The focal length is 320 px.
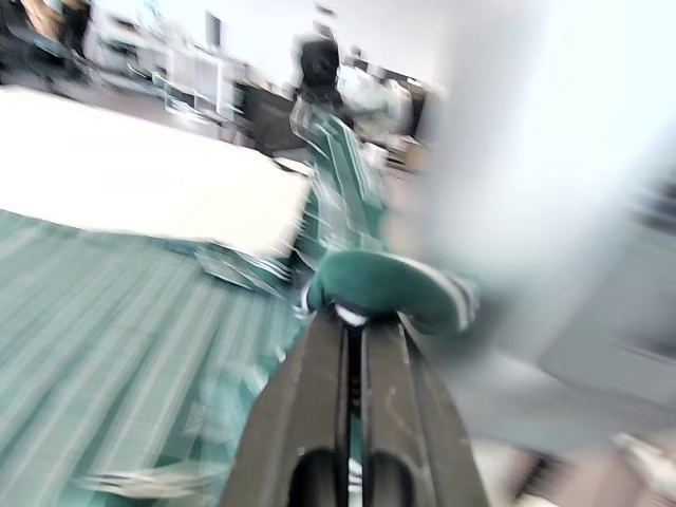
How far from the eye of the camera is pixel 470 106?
0.100 m

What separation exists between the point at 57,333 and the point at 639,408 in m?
0.336

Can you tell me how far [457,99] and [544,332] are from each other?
7.8 centimetres

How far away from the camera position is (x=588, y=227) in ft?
0.277

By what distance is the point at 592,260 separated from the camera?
87 millimetres

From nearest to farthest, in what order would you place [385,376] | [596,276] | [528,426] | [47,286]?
[385,376] → [596,276] → [528,426] → [47,286]

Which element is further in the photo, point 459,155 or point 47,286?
point 47,286

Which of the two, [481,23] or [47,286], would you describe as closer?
[481,23]

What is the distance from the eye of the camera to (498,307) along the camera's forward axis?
102 mm

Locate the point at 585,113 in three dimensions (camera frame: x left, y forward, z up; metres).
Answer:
(-0.060, 0.080, 0.041)

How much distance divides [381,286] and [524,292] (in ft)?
0.163

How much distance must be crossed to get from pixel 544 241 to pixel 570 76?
0.042 m

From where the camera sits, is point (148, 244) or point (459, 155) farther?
point (148, 244)

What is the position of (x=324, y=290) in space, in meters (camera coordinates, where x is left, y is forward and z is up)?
(0.005, 0.079, -0.004)

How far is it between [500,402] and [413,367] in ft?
0.245

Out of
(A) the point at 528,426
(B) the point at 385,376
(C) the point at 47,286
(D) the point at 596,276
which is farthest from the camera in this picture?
(C) the point at 47,286

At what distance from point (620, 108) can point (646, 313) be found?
0.059m

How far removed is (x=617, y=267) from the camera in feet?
0.289

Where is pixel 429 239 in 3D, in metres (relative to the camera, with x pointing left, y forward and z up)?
(-0.030, 0.115, 0.013)

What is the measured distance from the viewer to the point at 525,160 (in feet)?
0.296

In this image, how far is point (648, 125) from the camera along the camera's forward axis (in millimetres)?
73

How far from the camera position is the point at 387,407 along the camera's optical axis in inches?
2.30

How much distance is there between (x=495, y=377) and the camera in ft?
0.369
